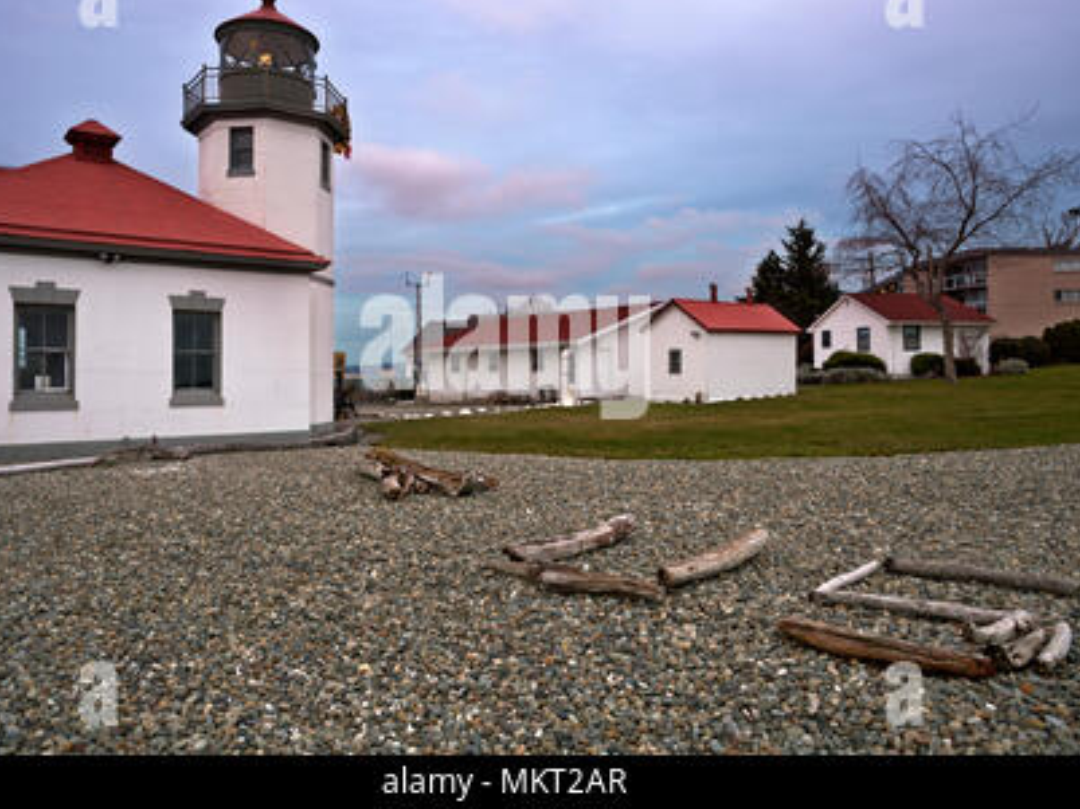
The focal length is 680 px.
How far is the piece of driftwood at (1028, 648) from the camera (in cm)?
400.6
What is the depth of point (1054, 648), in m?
4.064
